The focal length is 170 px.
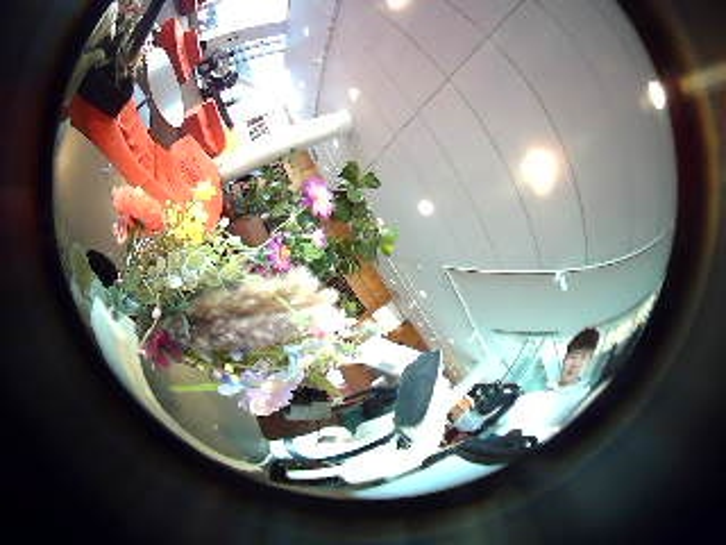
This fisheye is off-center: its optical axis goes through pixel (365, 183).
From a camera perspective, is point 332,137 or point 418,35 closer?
point 418,35

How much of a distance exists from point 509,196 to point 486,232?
1.948 feet

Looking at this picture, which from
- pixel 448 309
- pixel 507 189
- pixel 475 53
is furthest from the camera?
pixel 448 309

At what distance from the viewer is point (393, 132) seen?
250.7 centimetres

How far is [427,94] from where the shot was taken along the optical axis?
174.3cm

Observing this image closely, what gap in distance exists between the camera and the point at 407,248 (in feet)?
11.57

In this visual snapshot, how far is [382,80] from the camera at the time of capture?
2.23 meters

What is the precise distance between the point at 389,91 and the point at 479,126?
1343 millimetres

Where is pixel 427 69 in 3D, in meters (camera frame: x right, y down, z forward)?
(0.674, -1.259, 1.588)

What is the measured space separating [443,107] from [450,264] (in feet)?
7.83

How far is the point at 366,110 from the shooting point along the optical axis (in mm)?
2838

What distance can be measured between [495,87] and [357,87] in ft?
7.41

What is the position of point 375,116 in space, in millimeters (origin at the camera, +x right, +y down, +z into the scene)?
(158, -1113, 2713)

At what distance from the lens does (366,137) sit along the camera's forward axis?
318.5cm

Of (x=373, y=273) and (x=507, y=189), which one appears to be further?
(x=373, y=273)

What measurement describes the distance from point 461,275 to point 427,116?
97.72 inches

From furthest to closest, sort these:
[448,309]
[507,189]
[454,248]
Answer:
[448,309], [454,248], [507,189]

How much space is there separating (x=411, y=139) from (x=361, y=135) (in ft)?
4.19

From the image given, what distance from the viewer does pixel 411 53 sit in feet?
5.36

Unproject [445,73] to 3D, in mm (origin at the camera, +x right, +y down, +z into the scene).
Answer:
(807, -1119, 1443)

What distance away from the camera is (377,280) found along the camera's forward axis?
6.07 meters

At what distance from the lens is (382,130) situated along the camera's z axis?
270.3 centimetres

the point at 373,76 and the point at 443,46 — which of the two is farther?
the point at 373,76
